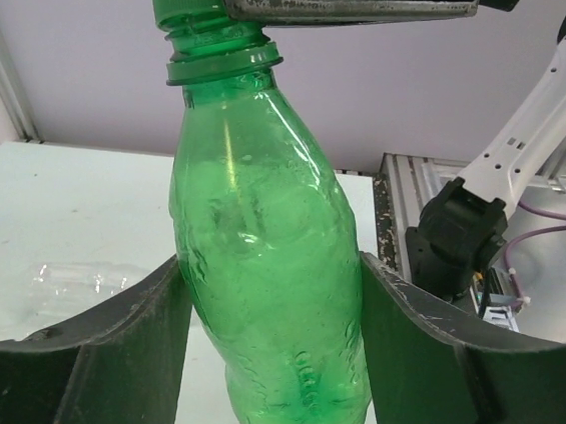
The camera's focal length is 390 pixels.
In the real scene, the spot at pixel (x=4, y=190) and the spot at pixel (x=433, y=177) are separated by 28.8 inches, point to point.
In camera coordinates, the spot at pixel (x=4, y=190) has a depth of 24.9 inches.
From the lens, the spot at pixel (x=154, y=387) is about 3.9 inches away.
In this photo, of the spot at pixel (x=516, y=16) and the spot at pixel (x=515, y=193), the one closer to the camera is the spot at pixel (x=515, y=193).
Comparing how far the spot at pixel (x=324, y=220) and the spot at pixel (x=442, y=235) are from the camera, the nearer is the spot at pixel (x=324, y=220).
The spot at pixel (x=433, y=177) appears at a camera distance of 27.9 inches.
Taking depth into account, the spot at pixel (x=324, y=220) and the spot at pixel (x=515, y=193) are 14.4 inches apart.
